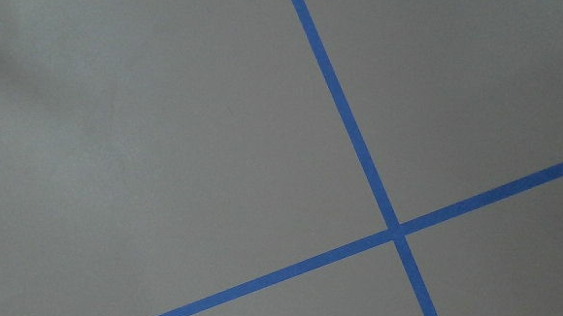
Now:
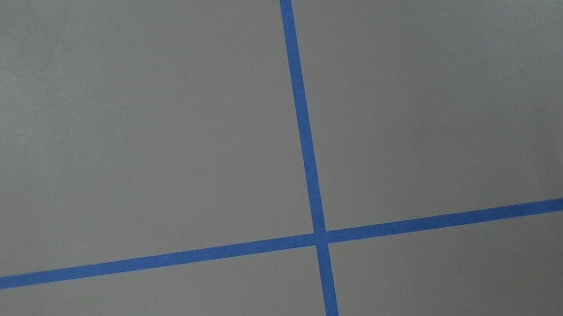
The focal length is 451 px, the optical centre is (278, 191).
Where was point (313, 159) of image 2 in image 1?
[369, 157]
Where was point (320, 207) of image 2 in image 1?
[388, 202]
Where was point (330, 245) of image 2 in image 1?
[407, 237]
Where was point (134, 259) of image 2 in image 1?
[226, 290]
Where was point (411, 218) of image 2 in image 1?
[483, 191]
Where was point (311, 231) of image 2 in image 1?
[384, 227]
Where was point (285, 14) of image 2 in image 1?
[308, 26]
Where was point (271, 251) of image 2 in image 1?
[350, 255]
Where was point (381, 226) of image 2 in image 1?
[455, 206]
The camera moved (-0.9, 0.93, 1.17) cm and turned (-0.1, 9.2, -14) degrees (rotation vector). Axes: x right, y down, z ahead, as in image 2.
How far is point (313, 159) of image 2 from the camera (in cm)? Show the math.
In image 1: (369, 157)
Lens distortion: small
Corrected for the turn = (369, 157) rotated by (0.1, -9.2, 14) degrees = (302, 171)
Parallax in y = 171 − 159 = 12 px
Pixels from centre = 171 − 191 = -20 px
Depth = (focal length × move down − pixels from centre × move ahead) ÷ parallax = (451 × 0.93 − (-20) × 1.17) ÷ 12 = (419.43 − (-23.4)) ÷ 12 = 442.83 ÷ 12 = 36.9 cm
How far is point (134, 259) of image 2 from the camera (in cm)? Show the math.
In image 1: (226, 290)
Lens distortion: small
Corrected for the turn = (226, 290) rotated by (0.1, -9.2, 14) degrees = (128, 268)
Parallax in y = 268 − 259 = 9 px, too small to triangulate
Estimated depth ≈ 37.1 cm
